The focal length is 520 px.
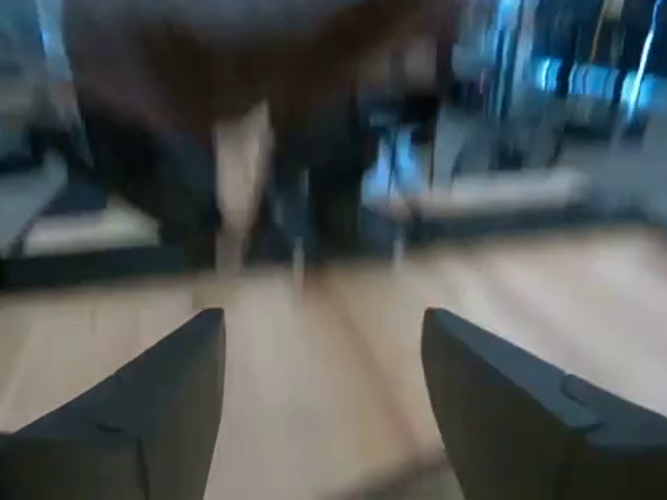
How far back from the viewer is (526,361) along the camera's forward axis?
8.4 centimetres

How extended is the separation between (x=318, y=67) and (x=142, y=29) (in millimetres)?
53

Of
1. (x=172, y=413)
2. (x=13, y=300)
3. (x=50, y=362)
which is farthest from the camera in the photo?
(x=13, y=300)

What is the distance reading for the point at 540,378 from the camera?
7.8 centimetres

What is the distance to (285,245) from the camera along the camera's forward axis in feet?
1.766

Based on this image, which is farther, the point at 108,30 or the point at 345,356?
the point at 345,356

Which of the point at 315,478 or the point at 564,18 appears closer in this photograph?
the point at 315,478

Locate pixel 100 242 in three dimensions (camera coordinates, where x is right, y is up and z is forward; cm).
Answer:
(-25.2, 0.8, 53.5)

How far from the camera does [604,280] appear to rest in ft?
1.696

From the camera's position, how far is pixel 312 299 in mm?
477

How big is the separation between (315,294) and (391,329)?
0.277 feet

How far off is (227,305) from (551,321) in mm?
280

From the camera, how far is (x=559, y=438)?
0.068 m

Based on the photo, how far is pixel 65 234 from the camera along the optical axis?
565mm

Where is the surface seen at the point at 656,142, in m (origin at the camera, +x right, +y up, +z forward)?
(2.382, 0.804, 4.047)

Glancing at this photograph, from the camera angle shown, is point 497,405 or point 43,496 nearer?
point 43,496

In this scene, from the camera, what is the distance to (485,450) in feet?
0.278

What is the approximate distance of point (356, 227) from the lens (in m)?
0.557

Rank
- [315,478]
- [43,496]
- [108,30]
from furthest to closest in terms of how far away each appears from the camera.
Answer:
[315,478]
[108,30]
[43,496]

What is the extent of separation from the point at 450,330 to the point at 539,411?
0.088 feet

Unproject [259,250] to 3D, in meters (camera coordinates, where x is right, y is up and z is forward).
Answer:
(-0.078, 0.000, 0.535)

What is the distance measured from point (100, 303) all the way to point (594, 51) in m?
4.441

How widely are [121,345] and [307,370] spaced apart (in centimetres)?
15.6
